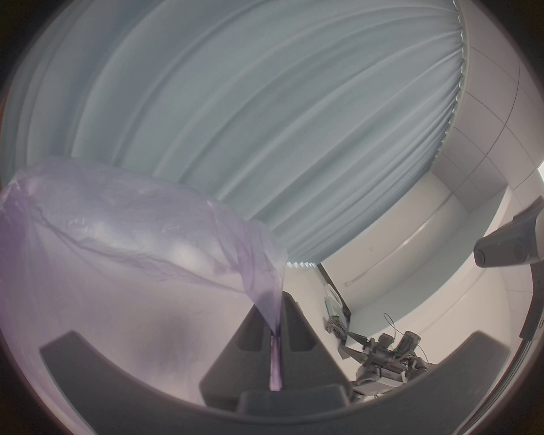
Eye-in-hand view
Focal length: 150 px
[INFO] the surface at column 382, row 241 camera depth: 201cm
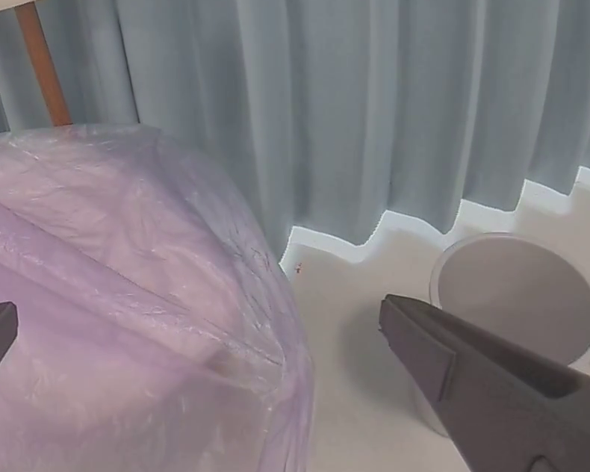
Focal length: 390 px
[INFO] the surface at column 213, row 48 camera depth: 58cm
